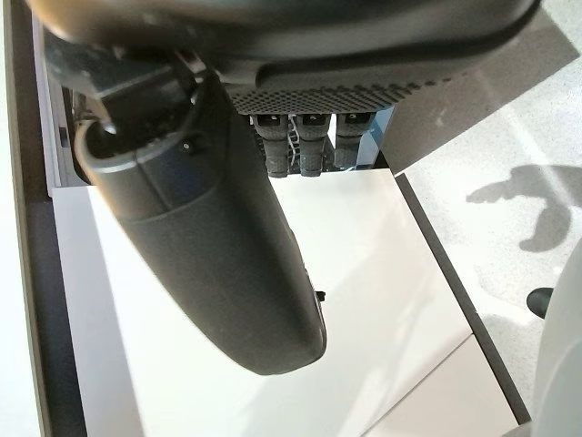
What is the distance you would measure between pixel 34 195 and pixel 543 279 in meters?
0.983

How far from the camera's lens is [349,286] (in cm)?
55.6

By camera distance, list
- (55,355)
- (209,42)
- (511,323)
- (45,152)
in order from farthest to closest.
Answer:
(511,323)
(45,152)
(55,355)
(209,42)

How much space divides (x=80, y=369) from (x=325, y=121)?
1.043 feet

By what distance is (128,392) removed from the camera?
28.4cm

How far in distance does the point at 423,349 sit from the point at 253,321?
2.076 ft

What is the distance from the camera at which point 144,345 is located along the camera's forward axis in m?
0.314

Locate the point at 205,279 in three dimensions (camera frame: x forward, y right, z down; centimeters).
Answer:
(6.2, -1.9, 1.2)

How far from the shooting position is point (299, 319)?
0.080 metres

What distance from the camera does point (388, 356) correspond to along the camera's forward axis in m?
0.523

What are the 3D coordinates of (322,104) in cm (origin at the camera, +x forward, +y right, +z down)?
(8.9, 1.0, -3.8)

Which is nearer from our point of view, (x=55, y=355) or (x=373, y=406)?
(x=55, y=355)

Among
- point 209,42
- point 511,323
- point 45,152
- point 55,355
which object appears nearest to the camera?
point 209,42

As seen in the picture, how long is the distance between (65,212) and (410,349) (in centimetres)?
61.8

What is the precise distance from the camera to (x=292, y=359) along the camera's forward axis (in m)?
0.088

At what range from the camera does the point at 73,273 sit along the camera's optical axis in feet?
1.001

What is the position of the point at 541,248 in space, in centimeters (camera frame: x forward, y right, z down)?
(67.1, 60.4, 6.0)

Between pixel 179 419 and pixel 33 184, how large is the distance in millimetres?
314

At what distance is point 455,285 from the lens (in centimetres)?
80.2

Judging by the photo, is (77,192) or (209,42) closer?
(209,42)

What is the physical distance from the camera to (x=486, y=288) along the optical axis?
0.773m

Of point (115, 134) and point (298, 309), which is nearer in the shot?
point (115, 134)

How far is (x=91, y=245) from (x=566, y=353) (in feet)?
1.378
